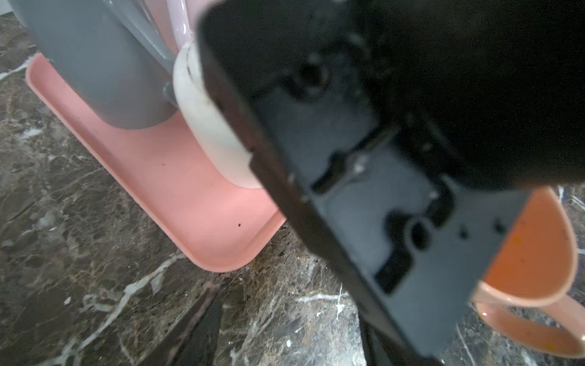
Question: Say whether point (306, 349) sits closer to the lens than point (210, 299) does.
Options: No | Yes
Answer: No

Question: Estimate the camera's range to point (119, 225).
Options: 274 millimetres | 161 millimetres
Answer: 161 millimetres

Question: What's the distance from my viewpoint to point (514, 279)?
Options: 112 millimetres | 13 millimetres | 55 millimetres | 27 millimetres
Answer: 112 millimetres

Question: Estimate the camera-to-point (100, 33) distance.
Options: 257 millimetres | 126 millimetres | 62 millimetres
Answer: 126 millimetres

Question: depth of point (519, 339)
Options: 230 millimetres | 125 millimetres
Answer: 125 millimetres

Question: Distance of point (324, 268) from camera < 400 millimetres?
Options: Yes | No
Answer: Yes

